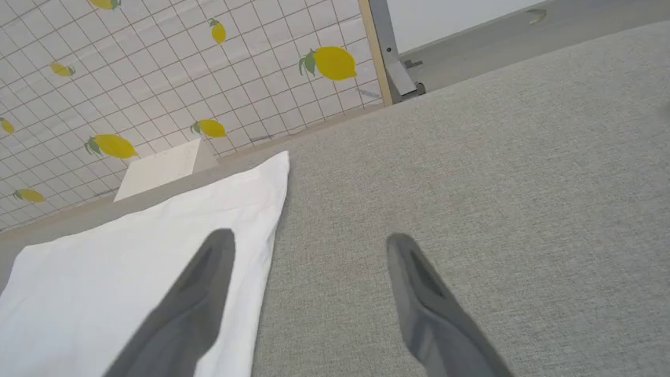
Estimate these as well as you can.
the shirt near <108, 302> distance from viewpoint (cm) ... 31.6
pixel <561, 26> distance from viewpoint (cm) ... 103.3
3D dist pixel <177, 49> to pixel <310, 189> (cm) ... 63.8
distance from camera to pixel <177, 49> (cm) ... 81.1
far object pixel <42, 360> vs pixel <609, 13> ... pixel <609, 13>
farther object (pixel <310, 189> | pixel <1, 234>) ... pixel <1, 234>
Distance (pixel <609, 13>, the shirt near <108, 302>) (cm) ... 122.5
